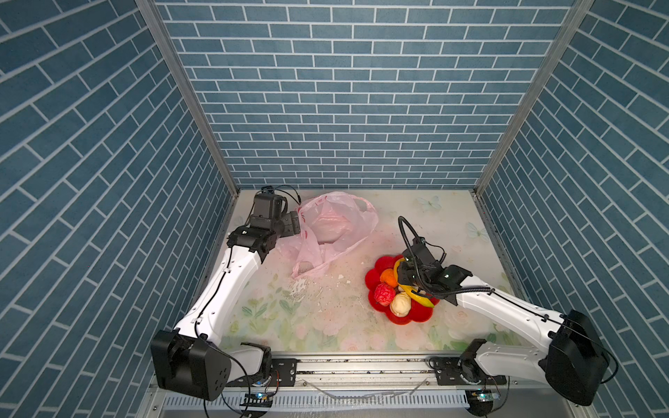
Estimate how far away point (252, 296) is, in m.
0.902
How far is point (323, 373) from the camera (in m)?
0.766
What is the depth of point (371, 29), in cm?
76.1
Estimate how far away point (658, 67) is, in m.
0.546
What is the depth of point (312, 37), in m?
0.777
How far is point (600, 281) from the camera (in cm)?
67.6
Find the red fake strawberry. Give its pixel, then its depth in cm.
(384, 293), 83.3 cm
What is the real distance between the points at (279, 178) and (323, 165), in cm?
22.7
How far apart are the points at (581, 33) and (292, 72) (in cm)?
86.7
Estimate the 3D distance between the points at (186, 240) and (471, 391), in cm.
102.7
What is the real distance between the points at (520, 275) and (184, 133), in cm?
135.0
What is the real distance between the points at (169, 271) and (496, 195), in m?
1.306
